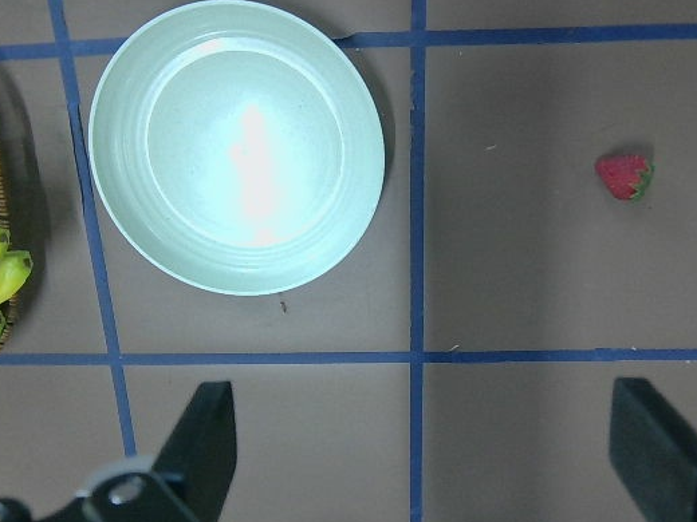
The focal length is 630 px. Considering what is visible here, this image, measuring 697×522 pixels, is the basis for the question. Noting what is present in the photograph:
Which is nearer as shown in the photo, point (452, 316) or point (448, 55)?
point (448, 55)

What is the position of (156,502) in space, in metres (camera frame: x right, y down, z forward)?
(-0.030, 0.037, 0.100)

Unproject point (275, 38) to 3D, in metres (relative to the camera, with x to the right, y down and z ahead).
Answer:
(-0.047, -0.143, 0.399)

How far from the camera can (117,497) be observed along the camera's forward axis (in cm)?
10.0

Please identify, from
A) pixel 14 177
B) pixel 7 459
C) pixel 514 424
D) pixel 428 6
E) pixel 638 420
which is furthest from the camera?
pixel 7 459

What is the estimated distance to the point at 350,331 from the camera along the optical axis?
485mm

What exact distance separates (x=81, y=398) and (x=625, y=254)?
440 millimetres

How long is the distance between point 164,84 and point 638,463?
0.38 metres

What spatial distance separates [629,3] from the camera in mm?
388

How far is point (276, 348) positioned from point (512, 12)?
29.7 centimetres

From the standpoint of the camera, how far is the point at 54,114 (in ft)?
1.44

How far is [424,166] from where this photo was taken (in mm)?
435

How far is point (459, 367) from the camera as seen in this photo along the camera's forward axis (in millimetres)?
491

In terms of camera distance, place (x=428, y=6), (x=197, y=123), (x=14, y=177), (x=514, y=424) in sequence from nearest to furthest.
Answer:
(x=428, y=6) < (x=197, y=123) < (x=14, y=177) < (x=514, y=424)

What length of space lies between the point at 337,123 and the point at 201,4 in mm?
111

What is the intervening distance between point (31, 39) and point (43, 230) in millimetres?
136

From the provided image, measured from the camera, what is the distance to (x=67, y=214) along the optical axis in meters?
0.47

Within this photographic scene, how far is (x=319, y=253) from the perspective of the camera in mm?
444

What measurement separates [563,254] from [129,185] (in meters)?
0.31

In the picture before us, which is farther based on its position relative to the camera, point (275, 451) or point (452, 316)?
point (275, 451)

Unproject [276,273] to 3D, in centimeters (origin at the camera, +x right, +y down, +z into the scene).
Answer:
(-5.1, 0.9, 45.0)

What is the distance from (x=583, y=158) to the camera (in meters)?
0.43

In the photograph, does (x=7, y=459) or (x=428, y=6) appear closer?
(x=428, y=6)
